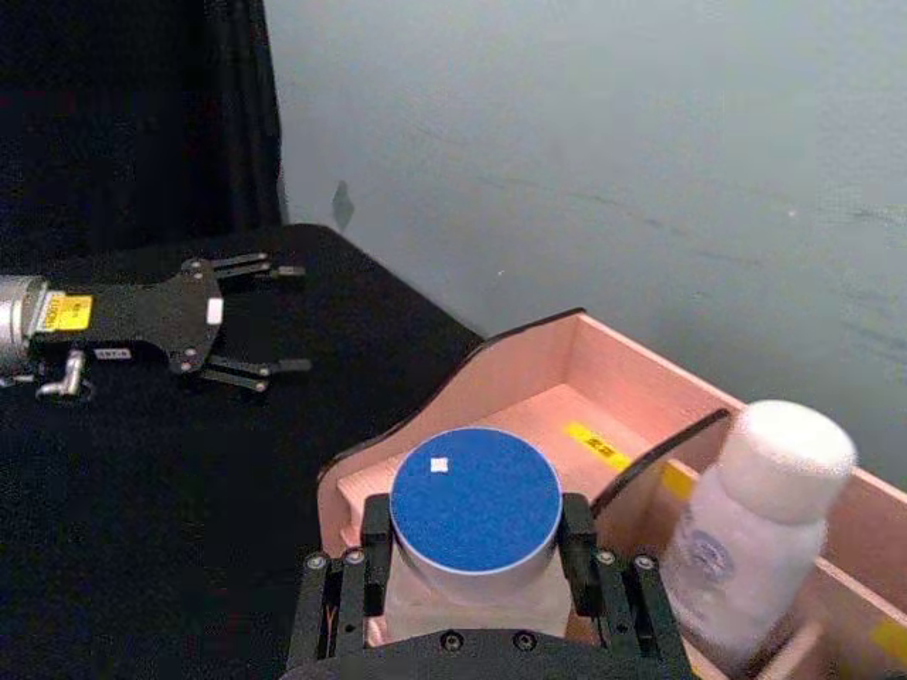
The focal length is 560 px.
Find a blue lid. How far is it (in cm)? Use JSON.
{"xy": [479, 513], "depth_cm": 14.4}
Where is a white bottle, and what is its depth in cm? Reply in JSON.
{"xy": [747, 539], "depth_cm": 18.4}
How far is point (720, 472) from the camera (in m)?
0.19
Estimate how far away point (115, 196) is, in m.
0.81
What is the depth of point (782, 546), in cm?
18.1
